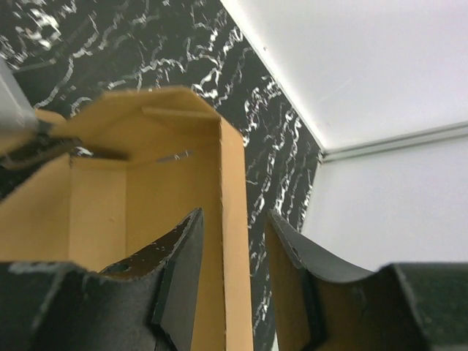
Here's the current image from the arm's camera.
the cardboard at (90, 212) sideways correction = Left 15.8cm.
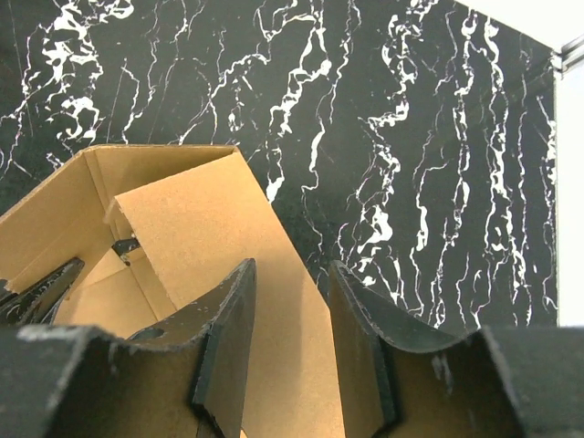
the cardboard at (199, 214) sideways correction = Left 3.9cm.
